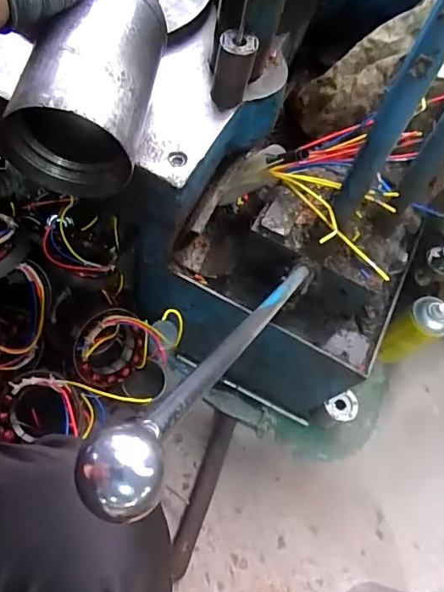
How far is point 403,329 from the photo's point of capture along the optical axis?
833 millimetres

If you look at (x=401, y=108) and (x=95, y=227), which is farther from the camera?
(x=95, y=227)

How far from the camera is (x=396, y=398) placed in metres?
0.90

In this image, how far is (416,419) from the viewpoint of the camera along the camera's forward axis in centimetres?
89.7

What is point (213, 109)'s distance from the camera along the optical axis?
52.0 cm

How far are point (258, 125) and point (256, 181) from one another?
0.07m

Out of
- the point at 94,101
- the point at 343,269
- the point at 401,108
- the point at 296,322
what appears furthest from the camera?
the point at 296,322

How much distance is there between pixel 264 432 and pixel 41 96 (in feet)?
2.15

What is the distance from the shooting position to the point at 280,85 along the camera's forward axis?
0.55 m

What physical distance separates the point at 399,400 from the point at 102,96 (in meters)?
0.75

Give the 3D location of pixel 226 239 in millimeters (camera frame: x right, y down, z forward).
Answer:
(2, -79, 651)

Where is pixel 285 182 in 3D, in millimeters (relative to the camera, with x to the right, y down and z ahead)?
(74, -141, 593)

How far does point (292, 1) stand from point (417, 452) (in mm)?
721

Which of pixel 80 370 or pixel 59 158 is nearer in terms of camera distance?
pixel 59 158

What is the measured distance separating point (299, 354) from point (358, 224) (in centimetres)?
18.1

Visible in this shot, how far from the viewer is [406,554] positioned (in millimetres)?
798

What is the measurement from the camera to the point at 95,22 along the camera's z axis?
0.39 metres

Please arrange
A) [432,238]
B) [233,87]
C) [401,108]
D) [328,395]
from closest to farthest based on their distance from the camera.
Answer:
[401,108]
[233,87]
[328,395]
[432,238]

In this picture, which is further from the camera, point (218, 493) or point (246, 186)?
point (218, 493)

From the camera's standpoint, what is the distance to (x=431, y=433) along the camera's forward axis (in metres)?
0.90

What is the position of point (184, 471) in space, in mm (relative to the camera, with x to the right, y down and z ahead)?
(-66, 274, 784)

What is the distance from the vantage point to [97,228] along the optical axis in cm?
78.2

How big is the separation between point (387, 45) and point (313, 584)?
758 millimetres
